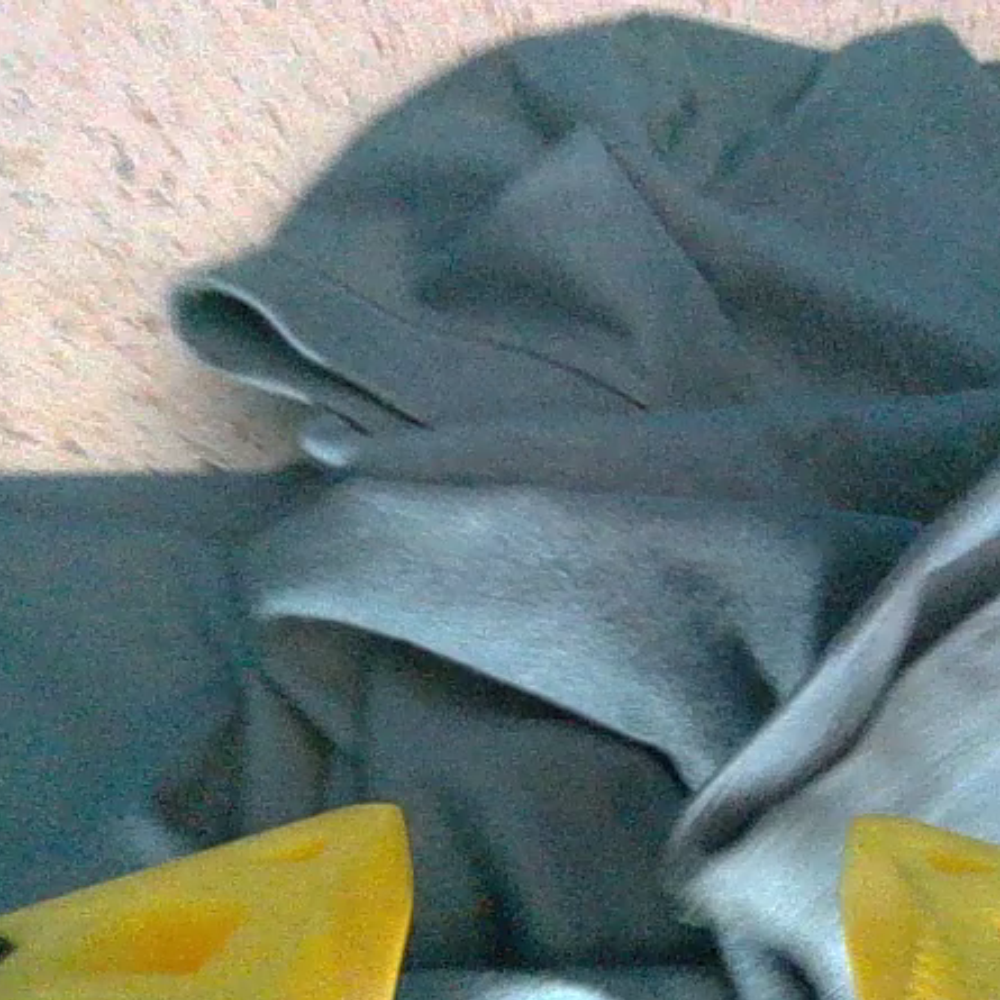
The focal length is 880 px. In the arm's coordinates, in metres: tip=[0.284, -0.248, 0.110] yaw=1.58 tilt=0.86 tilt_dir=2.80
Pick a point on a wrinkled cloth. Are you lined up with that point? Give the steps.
Wrinkled cloth: pixel (783, 482)
Where the gripper would land if lowered vertically: (501, 847)
Offset right in the picture: about 0.048 m
Offset up in the picture: about 0.065 m
Picture right, in the arm's axes = (cos(yaw), sin(yaw)) = (cos(1.58), sin(1.58)) = (-0.009, 1.000)
Picture up, in the arm's axes = (-sin(yaw), cos(yaw)) = (-1.000, -0.009)
Move = offset right * picture right + offset up * picture up = 0.048 * (-0.009, 1.000) + 0.065 * (-1.000, -0.009) = (-0.065, 0.047) m
Target = tip + move = (0.284, -0.248) + (-0.065, 0.047) = (0.219, -0.201) m
Length of the move = sqrt((-0.065)^2 + 0.047^2) = 0.080 m
Lined up (within 0.02 m)? 0.080 >= 0.02, so no
